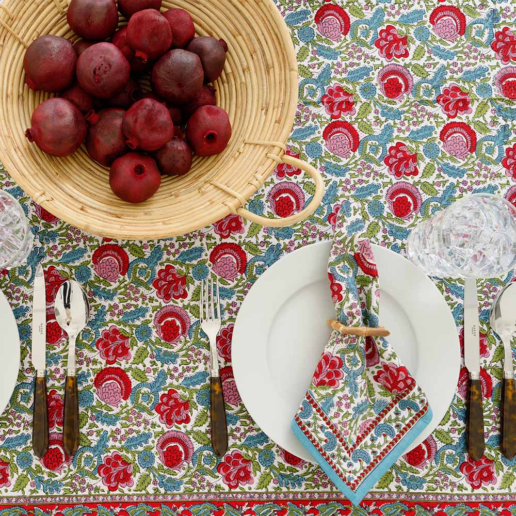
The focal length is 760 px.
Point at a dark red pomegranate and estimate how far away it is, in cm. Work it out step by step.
Position in the image: (57, 127)
Edges: (34, 111), (80, 143)
Span in pixels = √((80 − 34)² + (143 − 111)²) = 56 px
Physical span ≈ 6.3 cm
Depth = focal length × physical span / span in pixels = 760 × 6.3 / 56 = 85.5 cm
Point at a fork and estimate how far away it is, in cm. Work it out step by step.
Position in the image: (214, 375)
Edges: (207, 279), (221, 455)
Span in pixels = √((221 − 207)² + (455 − 279)²) = 177 px
Physical span ≈ 22.0 cm
Depth = focal length × physical span / span in pixels = 760 × 22.0 / 177 = 94.5 cm
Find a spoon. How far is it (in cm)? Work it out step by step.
Position in the image: (73, 326)
Edges: (71, 279), (71, 454)
Span in pixels = 454 − 279 = 175 px
Physical span ≈ 21.6 cm
Depth = focal length × physical span / span in pixels = 760 × 21.6 / 175 = 93.8 cm
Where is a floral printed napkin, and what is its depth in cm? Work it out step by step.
Position in the image: (357, 384)
Edges: (341, 219), (361, 498)
Span in pixels = √((361 − 341)² + (498 − 219)²) = 280 px
Physical span ≈ 33.5 cm
Depth = focal length × physical span / span in pixels = 760 × 33.5 / 280 = 90.9 cm
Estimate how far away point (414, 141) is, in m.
0.993
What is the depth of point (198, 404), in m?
0.955
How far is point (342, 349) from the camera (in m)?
0.912
